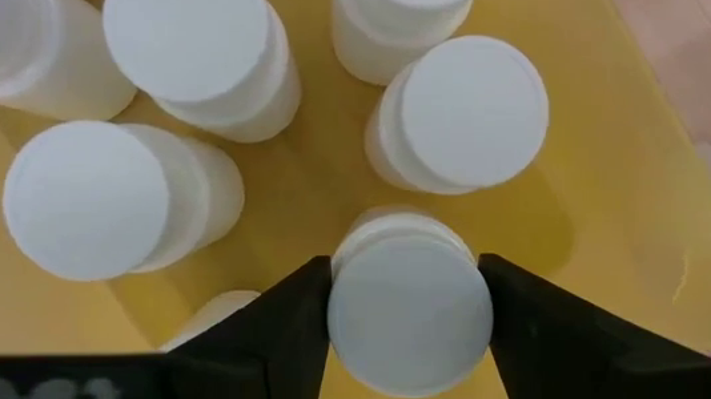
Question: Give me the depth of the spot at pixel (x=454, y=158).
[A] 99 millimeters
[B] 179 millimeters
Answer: [A] 99 millimeters

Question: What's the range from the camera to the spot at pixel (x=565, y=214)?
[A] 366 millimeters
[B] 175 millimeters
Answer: [B] 175 millimeters

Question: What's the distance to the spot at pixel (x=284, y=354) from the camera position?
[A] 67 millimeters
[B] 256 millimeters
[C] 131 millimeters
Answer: [A] 67 millimeters

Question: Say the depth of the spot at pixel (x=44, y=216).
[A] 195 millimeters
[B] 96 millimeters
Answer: [B] 96 millimeters

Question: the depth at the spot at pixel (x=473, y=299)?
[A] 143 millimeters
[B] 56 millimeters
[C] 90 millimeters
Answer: [C] 90 millimeters

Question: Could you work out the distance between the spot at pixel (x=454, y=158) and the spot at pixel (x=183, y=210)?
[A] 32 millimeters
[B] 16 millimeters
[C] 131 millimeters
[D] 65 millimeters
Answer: [D] 65 millimeters

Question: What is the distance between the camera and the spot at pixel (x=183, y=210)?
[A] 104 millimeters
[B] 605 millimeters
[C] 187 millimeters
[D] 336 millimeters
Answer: [A] 104 millimeters

